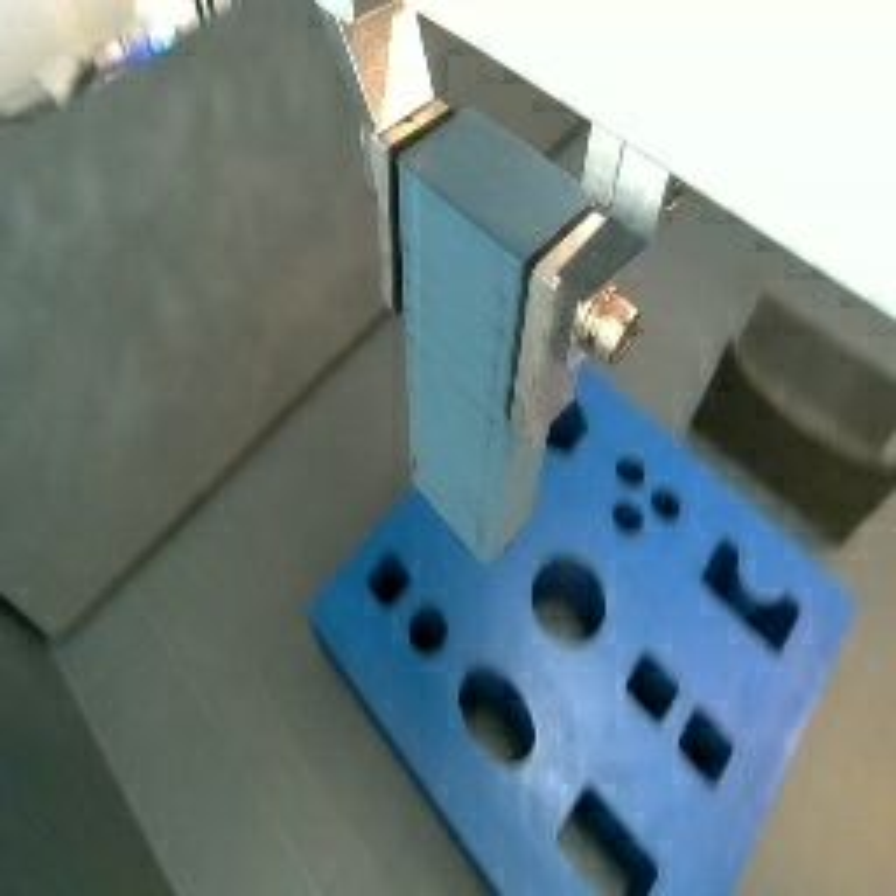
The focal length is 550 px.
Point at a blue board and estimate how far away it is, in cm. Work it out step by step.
Location: (649, 659)
Endpoints: (451, 825), (740, 497)
Apparent size = sqrt((740 - 451)**2 + (825 - 497)**2) = 437 px
Actual size ~ 22.9 cm
Distance = focal length * actual size / apparent size = 550 * 22.9 / 437 = 28.8 cm
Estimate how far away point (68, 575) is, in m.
0.352
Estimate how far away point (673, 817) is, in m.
0.266
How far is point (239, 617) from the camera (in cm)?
36.2
